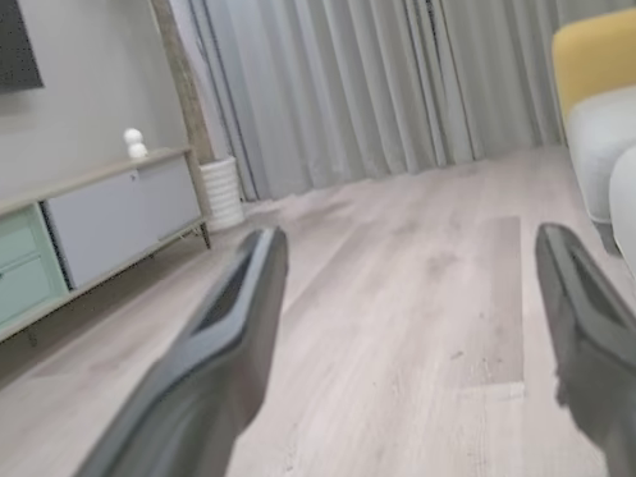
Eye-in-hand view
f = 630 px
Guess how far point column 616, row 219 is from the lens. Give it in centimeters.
It's 140.5cm away.
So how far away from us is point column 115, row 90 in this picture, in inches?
Depth: 123.1in.
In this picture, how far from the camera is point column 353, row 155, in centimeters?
Around 385.1cm.
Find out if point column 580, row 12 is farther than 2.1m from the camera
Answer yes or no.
yes
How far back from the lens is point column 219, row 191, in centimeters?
331.4cm or so.
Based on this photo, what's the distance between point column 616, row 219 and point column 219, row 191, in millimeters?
My estimate is 2264mm.
